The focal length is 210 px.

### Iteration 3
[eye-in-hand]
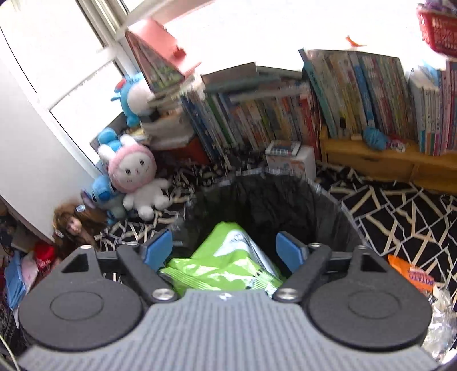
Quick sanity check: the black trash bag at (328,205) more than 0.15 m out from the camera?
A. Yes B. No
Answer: A.
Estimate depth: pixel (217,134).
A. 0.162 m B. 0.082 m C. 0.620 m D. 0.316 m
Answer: C.
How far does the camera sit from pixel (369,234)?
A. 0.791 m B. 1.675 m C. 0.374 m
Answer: C.

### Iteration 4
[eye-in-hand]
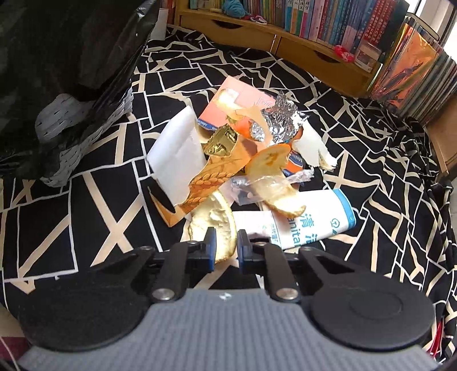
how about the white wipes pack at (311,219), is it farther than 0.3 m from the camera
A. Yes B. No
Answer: B.
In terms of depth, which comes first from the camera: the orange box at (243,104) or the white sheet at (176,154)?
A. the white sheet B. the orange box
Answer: A.
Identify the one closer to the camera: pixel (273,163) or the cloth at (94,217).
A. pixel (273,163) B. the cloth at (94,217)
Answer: B.

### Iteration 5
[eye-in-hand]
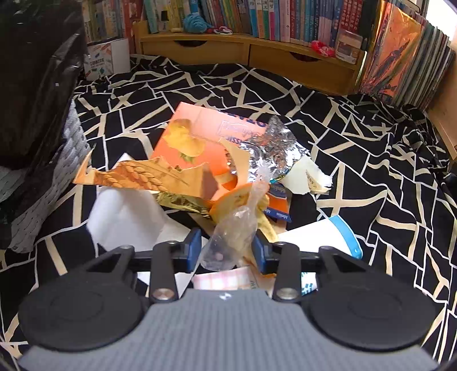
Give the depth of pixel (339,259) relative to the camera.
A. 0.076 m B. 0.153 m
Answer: A.

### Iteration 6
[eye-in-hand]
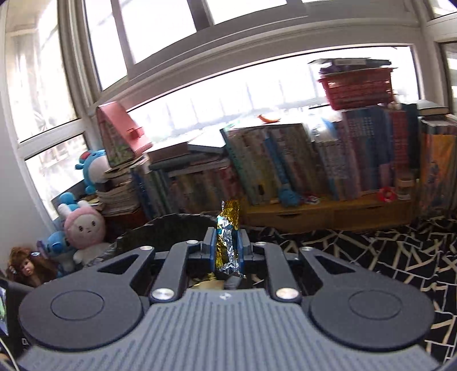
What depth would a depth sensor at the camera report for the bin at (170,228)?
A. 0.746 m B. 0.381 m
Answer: B.
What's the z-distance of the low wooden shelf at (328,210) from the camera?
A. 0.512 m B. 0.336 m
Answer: A.
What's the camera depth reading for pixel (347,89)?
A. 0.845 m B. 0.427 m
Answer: B.
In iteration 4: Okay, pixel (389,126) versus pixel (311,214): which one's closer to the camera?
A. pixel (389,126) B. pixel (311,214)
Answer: B.
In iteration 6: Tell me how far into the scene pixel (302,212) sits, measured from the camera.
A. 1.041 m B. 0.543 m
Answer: B.

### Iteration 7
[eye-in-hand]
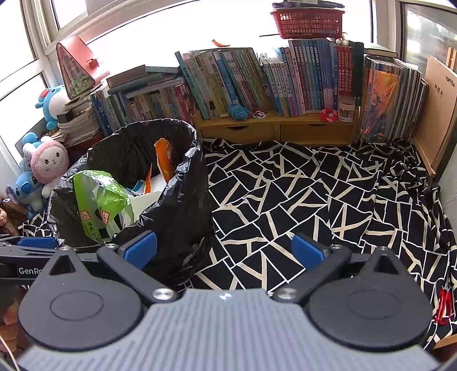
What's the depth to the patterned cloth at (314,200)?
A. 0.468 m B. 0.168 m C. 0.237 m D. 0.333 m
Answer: A.
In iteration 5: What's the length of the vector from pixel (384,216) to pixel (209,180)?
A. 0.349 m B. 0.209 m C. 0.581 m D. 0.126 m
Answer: B.
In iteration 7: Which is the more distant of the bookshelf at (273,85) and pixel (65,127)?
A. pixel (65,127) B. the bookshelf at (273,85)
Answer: A.
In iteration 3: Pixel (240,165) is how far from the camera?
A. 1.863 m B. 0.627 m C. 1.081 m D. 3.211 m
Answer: B.
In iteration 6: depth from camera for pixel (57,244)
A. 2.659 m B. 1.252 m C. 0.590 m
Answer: C.
